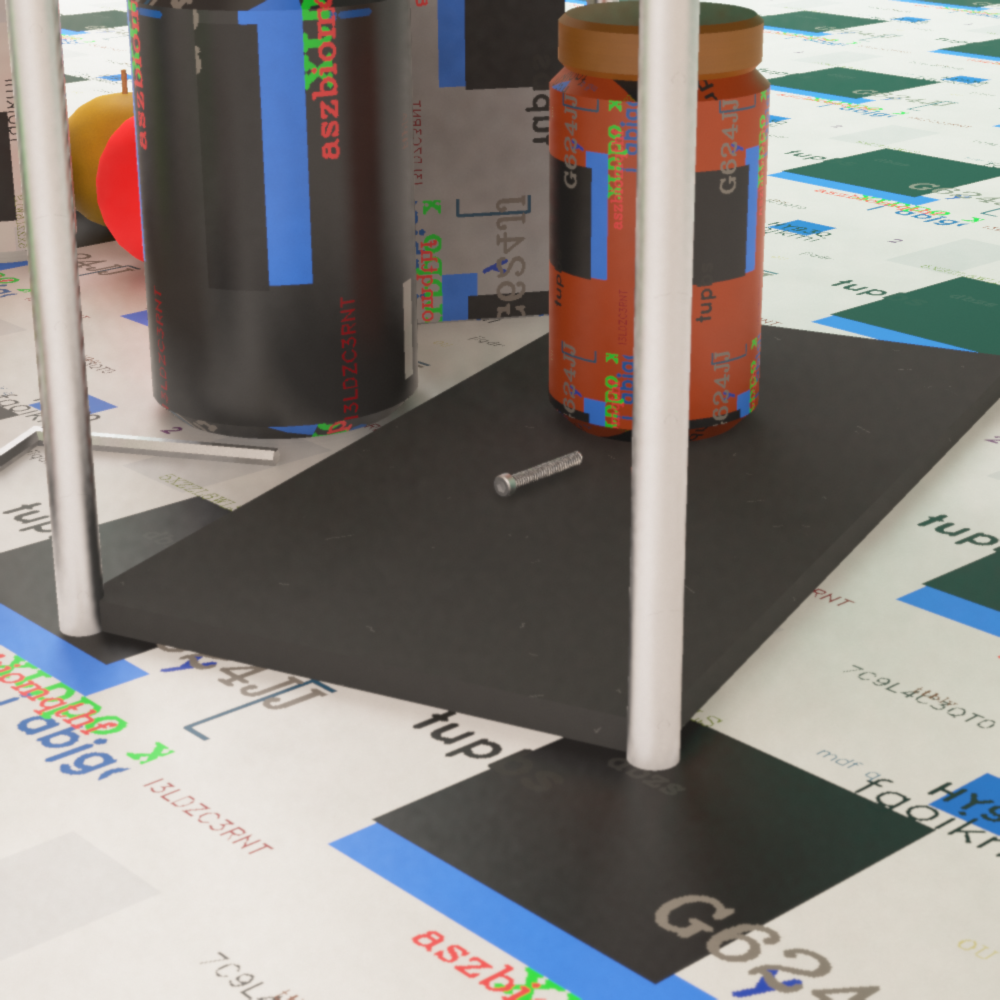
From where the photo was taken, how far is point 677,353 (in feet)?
1.369

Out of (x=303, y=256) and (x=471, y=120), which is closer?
(x=303, y=256)

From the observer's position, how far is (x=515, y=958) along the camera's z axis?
0.382 m

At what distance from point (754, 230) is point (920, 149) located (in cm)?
48.9

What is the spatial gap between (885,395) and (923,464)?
0.176 ft

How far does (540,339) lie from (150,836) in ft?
1.098

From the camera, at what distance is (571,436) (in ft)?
2.062

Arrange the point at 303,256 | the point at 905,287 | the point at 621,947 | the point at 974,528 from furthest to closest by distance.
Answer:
the point at 905,287
the point at 303,256
the point at 974,528
the point at 621,947

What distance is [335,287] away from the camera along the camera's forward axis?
0.635 metres

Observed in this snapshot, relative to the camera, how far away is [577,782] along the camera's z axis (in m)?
0.444

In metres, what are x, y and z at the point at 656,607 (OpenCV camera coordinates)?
(0.032, 0.022, 0.436)

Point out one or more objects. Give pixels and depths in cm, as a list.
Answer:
- hex key (149,448): 63.7 cm
- bolt (535,473): 58.7 cm

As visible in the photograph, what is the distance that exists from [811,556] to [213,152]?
215mm

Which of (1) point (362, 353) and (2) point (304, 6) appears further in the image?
(1) point (362, 353)

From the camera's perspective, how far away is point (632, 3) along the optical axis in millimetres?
622

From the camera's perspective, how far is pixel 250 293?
631 millimetres

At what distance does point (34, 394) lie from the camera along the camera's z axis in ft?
2.286

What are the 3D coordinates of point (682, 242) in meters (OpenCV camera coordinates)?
(0.035, -0.050, 0.410)
